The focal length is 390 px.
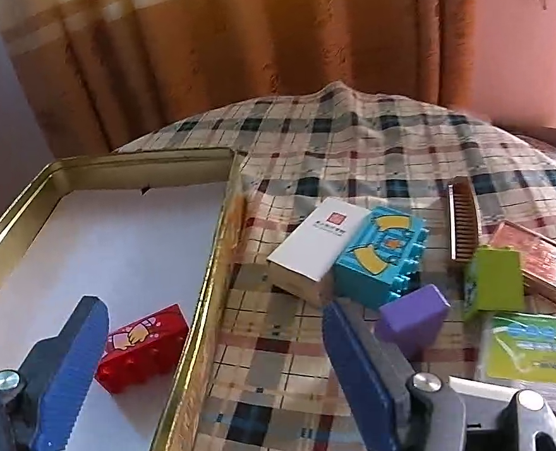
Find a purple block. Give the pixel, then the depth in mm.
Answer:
(412, 320), 189 mm

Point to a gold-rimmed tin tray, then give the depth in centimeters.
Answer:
(210, 285), 20.9 centimeters

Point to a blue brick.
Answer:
(380, 263)

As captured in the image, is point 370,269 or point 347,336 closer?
point 347,336

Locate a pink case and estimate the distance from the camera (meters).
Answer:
[541,263], 0.219 meters

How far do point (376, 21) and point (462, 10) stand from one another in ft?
0.553

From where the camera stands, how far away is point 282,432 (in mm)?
188

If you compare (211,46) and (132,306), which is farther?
(211,46)

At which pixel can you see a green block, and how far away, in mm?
(494,285), 200 mm

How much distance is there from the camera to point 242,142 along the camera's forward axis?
41.2cm

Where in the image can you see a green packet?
(541, 351)

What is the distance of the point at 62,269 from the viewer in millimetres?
280

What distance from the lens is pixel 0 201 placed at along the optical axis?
109.9cm

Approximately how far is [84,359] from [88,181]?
31.2 cm

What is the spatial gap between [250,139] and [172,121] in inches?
15.20

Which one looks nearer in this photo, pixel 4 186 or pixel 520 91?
pixel 520 91

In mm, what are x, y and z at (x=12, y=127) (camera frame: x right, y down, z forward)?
(-757, -281, 900)

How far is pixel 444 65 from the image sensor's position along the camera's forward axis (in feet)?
1.999

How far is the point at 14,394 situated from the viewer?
0.194 feet

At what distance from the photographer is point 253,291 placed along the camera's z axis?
26.5cm

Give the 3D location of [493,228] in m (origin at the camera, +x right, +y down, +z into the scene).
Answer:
(0.171, 0.005, 0.273)

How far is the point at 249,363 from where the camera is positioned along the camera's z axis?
22.3cm

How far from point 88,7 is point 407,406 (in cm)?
79.9
